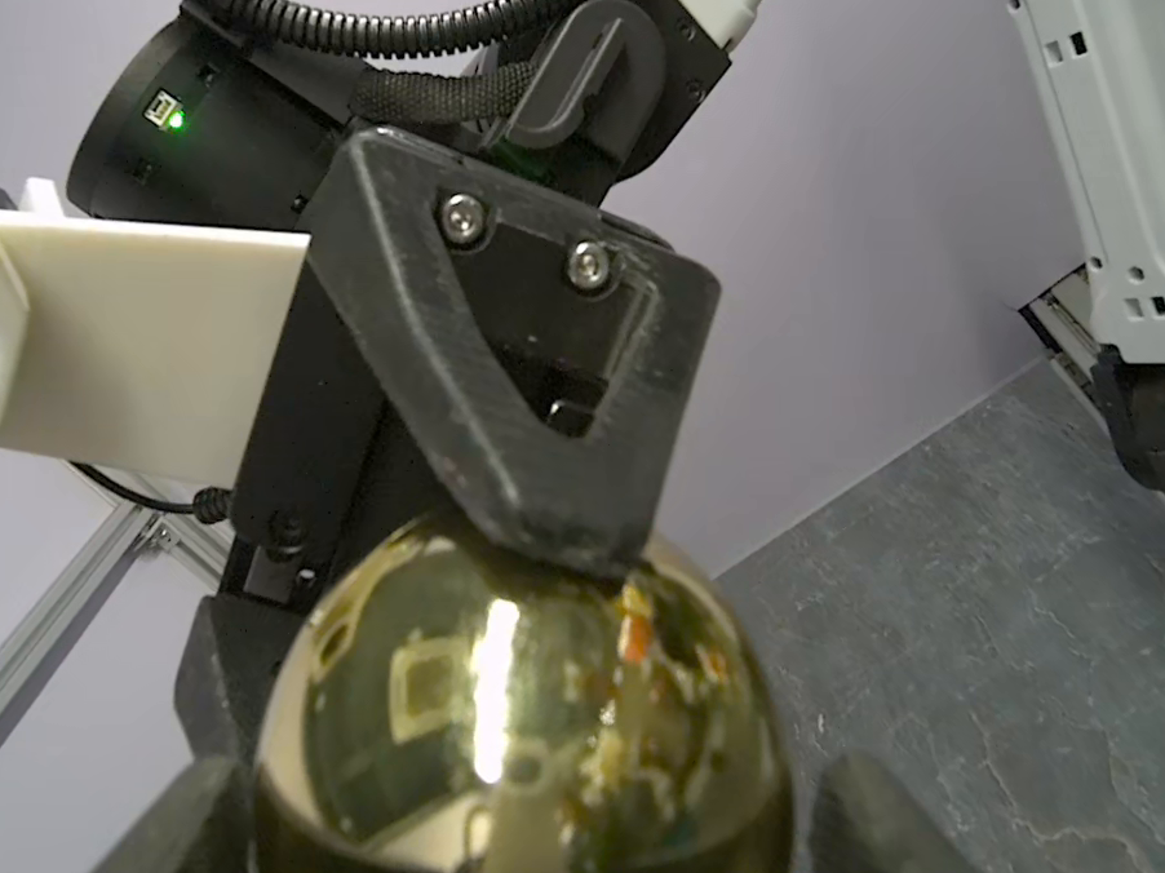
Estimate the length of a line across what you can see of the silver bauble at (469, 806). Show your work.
Actual size ≈ 5.3 cm
Opposite edges: (255, 806), (793, 806)
Size in the image = 793 - 255 = 538 px
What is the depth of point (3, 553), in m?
0.76
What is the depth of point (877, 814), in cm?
8.2
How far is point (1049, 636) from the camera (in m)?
0.48
